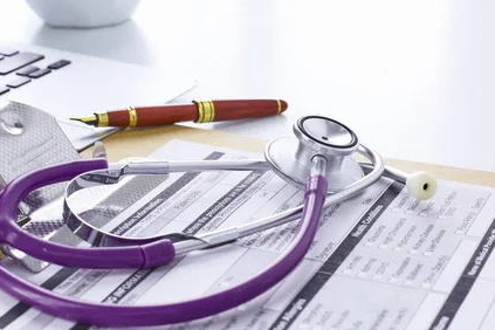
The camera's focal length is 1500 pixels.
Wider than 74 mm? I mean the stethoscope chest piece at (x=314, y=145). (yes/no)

no

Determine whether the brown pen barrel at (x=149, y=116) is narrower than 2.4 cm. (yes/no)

yes

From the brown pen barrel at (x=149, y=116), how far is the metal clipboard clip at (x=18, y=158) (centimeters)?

~12.2 cm

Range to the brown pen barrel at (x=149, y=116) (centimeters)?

~87.5 cm

